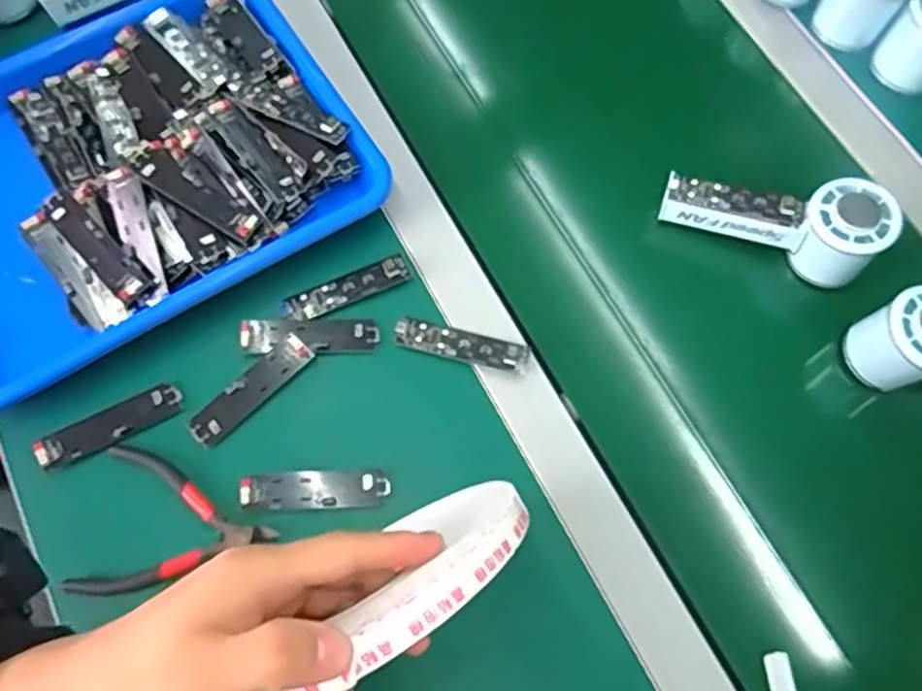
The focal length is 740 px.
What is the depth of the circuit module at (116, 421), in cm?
48.0
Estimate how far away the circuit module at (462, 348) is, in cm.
51.0
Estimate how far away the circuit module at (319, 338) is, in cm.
50.7
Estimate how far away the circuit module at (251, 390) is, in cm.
49.0
